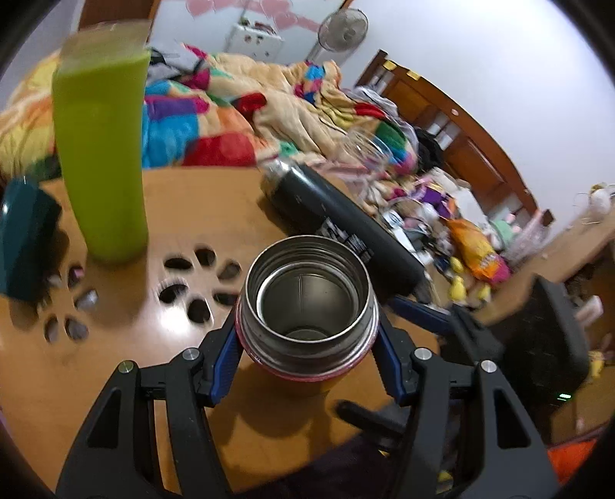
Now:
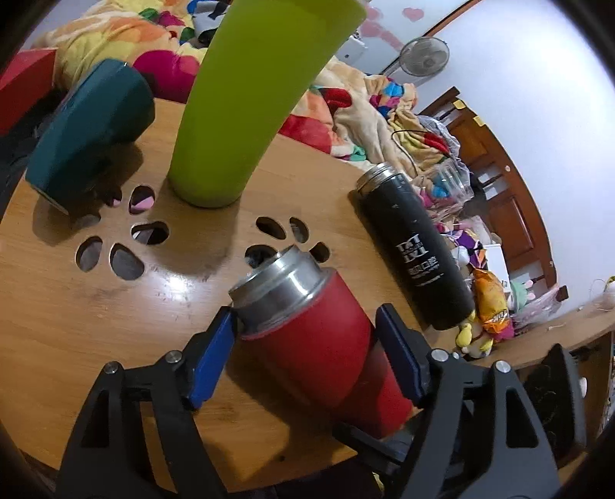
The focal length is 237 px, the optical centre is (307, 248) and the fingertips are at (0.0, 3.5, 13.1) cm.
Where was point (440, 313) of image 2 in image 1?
[388, 288]
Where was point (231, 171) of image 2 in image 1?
[119, 233]
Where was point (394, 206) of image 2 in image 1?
[298, 200]
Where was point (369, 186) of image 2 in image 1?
[270, 188]
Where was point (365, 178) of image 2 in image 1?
[266, 181]
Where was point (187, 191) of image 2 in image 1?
[103, 257]
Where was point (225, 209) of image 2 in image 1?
[138, 260]
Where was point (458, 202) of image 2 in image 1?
[375, 168]
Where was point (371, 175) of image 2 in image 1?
[271, 176]
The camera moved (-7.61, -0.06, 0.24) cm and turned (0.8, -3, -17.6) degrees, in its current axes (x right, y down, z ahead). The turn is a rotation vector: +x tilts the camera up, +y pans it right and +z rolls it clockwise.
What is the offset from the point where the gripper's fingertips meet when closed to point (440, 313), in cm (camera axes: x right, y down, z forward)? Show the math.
Same point in image 1: (388, 288)
Lens distortion: too large to triangulate
Estimated depth ≈ 24.1 cm
Right of the camera ≈ 15.7 cm
Down from the camera ≈ 7.6 cm
From the fingertips = (right, down, depth) − fingertips = (15.7, 7.6, 24.1) − (0.0, 3.5, 13.1) = (15.7, 4.1, 11.0) cm
Between the fingers? no
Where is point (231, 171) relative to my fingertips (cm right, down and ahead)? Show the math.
Same point in image 1: (119, 233)
Lens distortion: too large to triangulate
Estimated depth ≈ 14.1 cm
Right of the camera ≈ -4.9 cm
Down from the camera ≈ -5.0 cm
From the fingertips = (right, down, depth) − fingertips = (-4.9, -5.0, 14.1) − (0.0, 3.5, 13.1) = (-4.9, -8.5, 1.0) cm
Between the fingers? no
